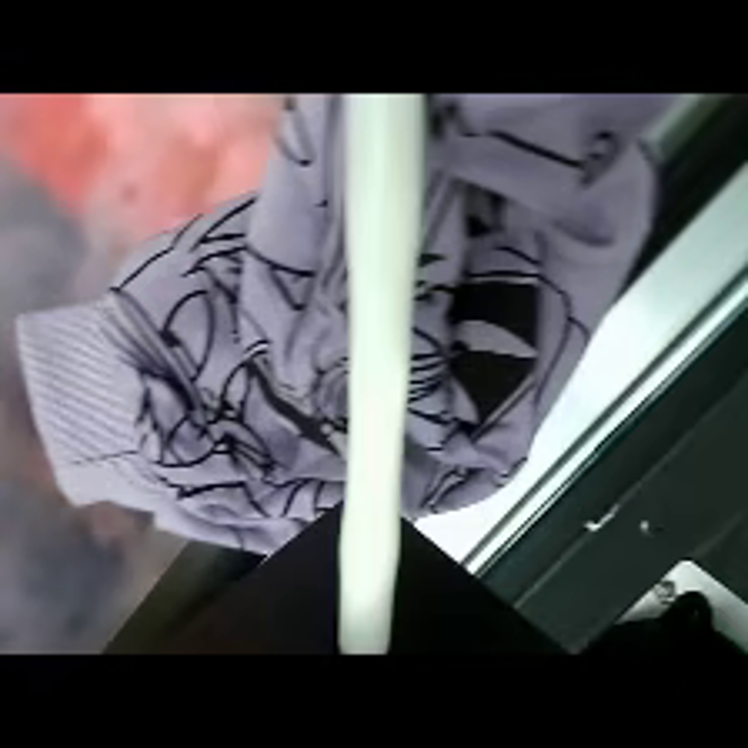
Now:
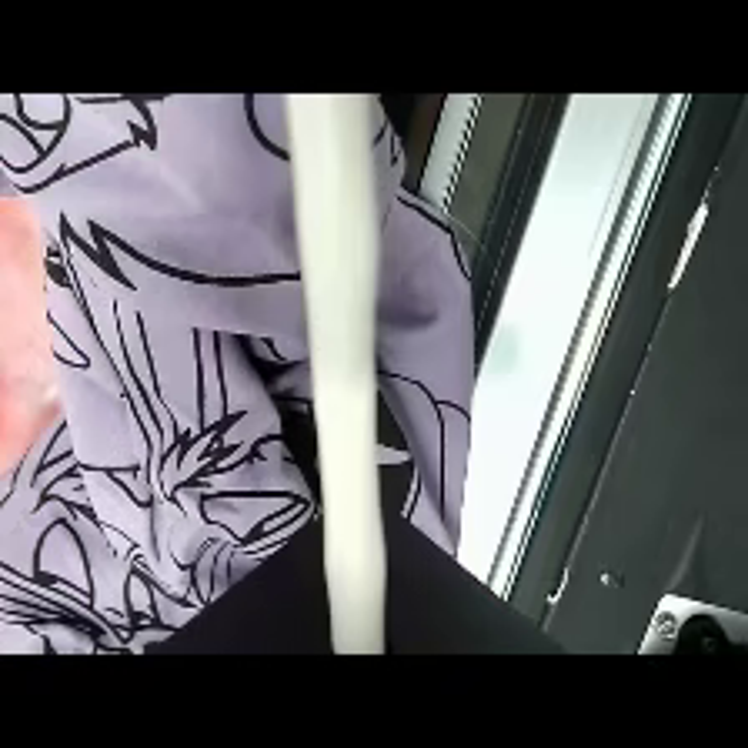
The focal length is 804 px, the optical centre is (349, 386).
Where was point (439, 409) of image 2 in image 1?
[569, 325]
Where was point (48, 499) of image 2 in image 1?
[200, 269]
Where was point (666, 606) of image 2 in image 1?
[678, 572]
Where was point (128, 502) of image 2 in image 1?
[280, 300]
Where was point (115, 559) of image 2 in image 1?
[234, 346]
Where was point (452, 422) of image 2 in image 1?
[573, 342]
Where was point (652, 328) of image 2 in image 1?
out of view
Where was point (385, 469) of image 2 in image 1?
[508, 361]
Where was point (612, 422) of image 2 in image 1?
[712, 399]
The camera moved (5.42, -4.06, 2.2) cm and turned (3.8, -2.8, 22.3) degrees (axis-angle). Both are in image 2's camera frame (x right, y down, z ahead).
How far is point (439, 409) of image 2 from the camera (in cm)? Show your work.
In image 1: (569, 325)
Lens distortion: small
With the camera's turn undone = (569, 325) rotated by (-3.8, 2.8, -22.3) degrees = (579, 290)
Parallax in x = 579 - 439 = 140 px
Pixels from centre = 579 - 349 = 230 px
Depth = (focal length × move right - pixels from centre × move ahead) / parallax = (804 × 5.42 - 230 × 2.2) / 140 = (4357.68 - 506) / 140 = 3851.68 / 140 = 27.5 cm
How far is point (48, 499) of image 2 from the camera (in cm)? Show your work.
In image 1: (200, 269)
Lens distortion: small
With the camera's turn undone = (200, 269) rotated by (-3.8, 2.8, -22.3) degrees = (217, 379)
Parallax in x = 217 - 48 = 169 px
Pixels from centre = 217 - 349 = -132 px
Depth = (focal length × move right - pixels from centre × move ahead) / parallax = (804 × 5.42 - (-132) × 2.2) / 169 = (4357.68 - (-290.4)) / 169 = 4648.08 / 169 = 27.5 cm
